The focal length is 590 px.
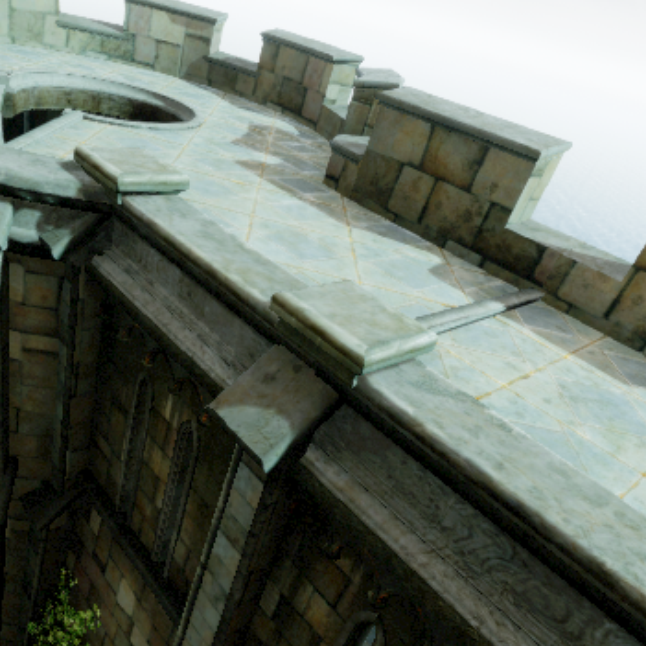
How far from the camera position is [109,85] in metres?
11.8

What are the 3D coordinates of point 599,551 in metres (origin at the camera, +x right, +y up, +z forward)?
(1.49, -1.26, 3.43)

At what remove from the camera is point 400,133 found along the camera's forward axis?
26.9ft

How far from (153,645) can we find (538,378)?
613cm

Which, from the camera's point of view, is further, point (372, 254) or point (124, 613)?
point (124, 613)

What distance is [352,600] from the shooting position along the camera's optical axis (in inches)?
199

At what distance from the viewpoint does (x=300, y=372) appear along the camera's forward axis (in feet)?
15.4

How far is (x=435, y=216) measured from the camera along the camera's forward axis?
8050 millimetres

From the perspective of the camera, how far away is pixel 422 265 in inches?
286

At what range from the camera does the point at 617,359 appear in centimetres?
640

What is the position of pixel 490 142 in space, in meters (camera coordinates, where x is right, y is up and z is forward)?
(1.88, 2.08, 7.44)

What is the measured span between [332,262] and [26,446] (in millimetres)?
5318

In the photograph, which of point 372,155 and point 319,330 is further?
point 372,155

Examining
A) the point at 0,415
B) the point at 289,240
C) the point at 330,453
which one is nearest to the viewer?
the point at 330,453

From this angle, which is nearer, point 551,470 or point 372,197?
point 551,470

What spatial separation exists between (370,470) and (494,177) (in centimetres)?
437

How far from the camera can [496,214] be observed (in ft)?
24.7

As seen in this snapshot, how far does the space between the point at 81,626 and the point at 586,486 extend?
825cm

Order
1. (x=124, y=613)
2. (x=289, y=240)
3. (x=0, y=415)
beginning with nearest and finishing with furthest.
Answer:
(x=289, y=240) < (x=0, y=415) < (x=124, y=613)

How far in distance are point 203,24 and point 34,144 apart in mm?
8124

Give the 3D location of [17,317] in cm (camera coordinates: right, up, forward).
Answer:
(-392, 8, 707)

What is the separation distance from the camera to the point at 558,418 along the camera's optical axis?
4.96m

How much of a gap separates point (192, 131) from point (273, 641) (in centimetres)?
792
